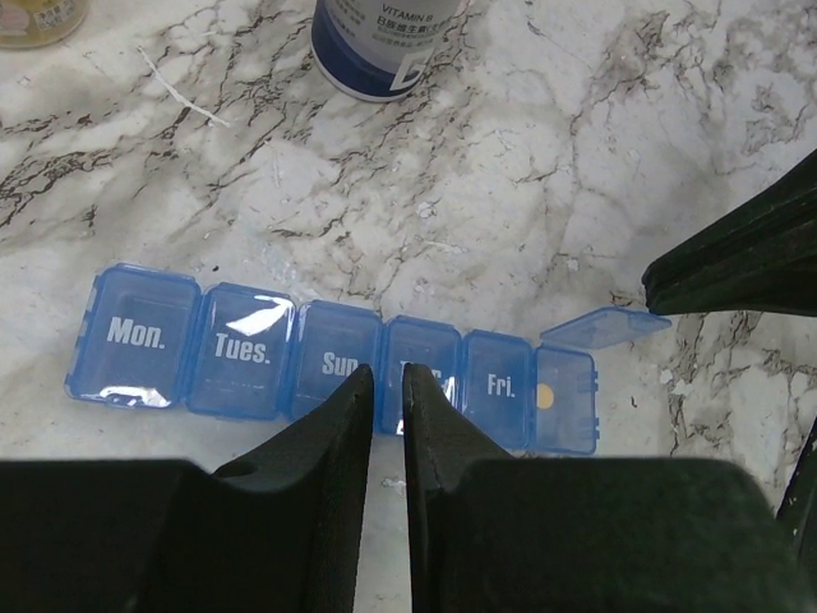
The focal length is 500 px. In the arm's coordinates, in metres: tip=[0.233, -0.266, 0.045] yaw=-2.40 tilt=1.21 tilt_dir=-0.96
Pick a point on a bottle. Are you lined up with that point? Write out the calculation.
Bottle: at (373, 45)
Where the gripper would land if lowered vertically: (378, 382)
Error right in the image: about -0.007 m
Error up in the image: about 0.121 m
Image right, in the arm's axes = (cos(yaw), sin(yaw)) = (cos(-2.40), sin(-2.40)) = (-0.737, -0.675)
Image up, in the arm's axes = (-sin(yaw), cos(yaw)) = (0.675, -0.737)
Move = error right * image right + error up * image up = -0.007 * (-0.737, -0.675) + 0.121 * (0.675, -0.737) = (0.087, -0.084) m
Goal = tip + move = (0.233, -0.266) + (0.087, -0.084) = (0.320, -0.350) m
Length of the move = sqrt(0.087^2 + (-0.084)^2) = 0.121 m
Lined up (within 0.02 m)? 0.121 >= 0.02, so no
